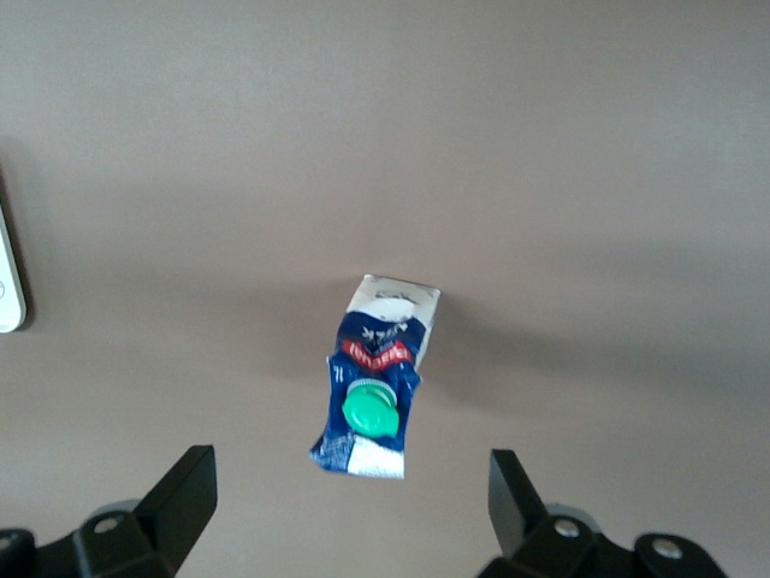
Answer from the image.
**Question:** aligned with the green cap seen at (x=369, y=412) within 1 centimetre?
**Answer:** nope

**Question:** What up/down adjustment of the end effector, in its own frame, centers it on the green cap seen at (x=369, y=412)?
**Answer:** down: 1.0 inches

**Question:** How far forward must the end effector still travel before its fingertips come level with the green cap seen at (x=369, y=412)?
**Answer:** 4.3 inches

